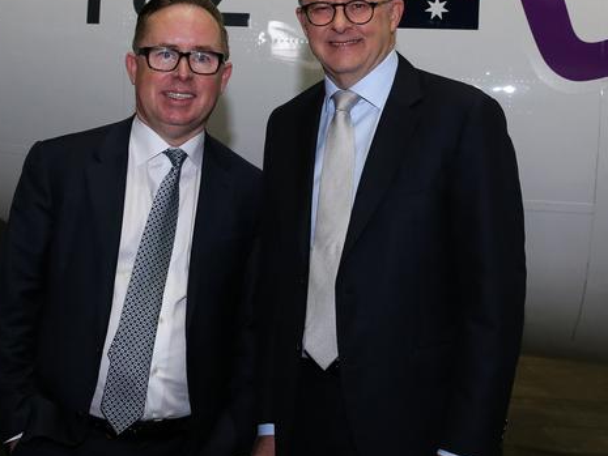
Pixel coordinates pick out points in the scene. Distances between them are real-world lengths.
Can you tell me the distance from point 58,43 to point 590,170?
6.11 ft

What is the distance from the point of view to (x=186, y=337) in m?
2.07

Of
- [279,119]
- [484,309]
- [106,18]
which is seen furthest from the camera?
[106,18]

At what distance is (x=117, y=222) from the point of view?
6.71 ft

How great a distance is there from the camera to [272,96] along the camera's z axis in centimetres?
315

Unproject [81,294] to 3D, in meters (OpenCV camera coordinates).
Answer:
(-0.50, 0.15, 2.03)

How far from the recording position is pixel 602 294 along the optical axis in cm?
316

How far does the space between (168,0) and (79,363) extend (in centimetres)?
83

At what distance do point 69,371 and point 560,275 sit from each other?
71.1 inches

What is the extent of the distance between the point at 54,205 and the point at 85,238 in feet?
0.36

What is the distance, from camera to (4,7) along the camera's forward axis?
3.19 m

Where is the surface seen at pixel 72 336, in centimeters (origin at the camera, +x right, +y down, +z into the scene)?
(-52, 24, 203)

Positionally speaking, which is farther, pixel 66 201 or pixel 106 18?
pixel 106 18

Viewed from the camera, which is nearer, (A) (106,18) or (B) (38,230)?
(B) (38,230)

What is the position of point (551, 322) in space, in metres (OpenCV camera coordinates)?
(0.87, 0.33, 3.29)

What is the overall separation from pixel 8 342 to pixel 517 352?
1.11m

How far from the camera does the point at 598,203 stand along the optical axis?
10.0ft

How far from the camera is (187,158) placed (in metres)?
2.14

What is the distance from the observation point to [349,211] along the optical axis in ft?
6.67

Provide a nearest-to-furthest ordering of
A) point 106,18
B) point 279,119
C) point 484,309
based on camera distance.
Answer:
point 484,309 < point 279,119 < point 106,18

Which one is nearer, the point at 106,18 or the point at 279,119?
the point at 279,119

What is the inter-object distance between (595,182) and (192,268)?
1568 millimetres

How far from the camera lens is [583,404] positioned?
292 inches
